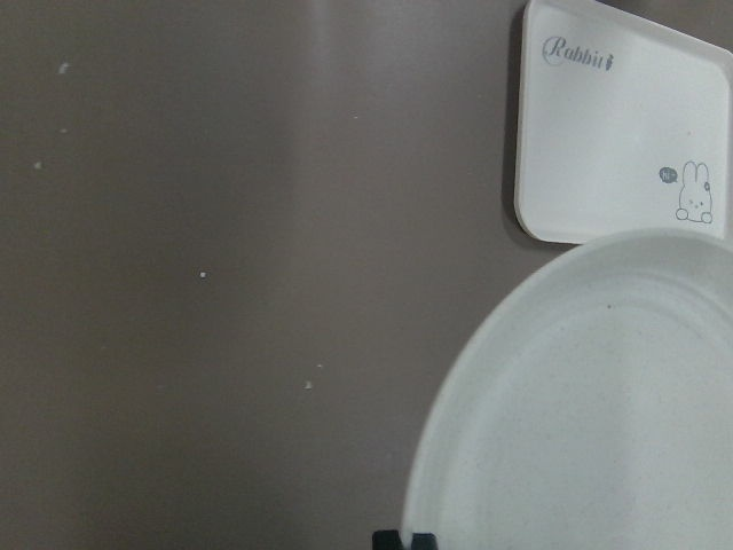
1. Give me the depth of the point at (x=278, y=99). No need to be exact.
I'd say 37 cm.
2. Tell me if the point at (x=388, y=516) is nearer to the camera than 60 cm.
yes
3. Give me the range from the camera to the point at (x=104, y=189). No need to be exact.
33 cm, roughly.
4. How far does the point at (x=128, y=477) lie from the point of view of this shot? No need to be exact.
Roughly 33 cm from the viewpoint.
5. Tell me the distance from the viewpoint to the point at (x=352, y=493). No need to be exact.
40 cm or so.
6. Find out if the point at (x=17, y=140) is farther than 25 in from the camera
no
